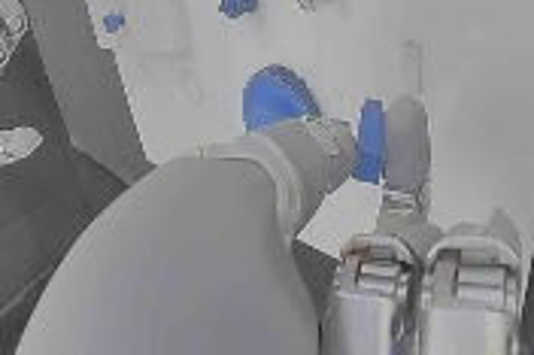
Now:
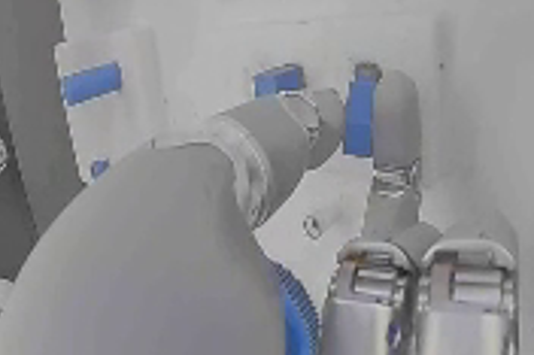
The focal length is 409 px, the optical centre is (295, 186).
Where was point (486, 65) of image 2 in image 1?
out of view
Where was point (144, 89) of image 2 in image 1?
out of view
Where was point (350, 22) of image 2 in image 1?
out of view
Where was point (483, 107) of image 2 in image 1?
out of view
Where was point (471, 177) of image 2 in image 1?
out of view
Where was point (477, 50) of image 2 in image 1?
out of view
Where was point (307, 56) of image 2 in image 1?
out of view
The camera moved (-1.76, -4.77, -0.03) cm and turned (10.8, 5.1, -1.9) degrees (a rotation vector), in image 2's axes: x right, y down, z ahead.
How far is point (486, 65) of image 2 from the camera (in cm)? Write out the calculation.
Match in image 1: out of view, so can't triangulate
Depth by eye ≈ 12.9 cm
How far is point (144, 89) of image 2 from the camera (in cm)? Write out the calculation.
Match in image 1: out of view, so can't triangulate
Depth by eye ≈ 24.4 cm
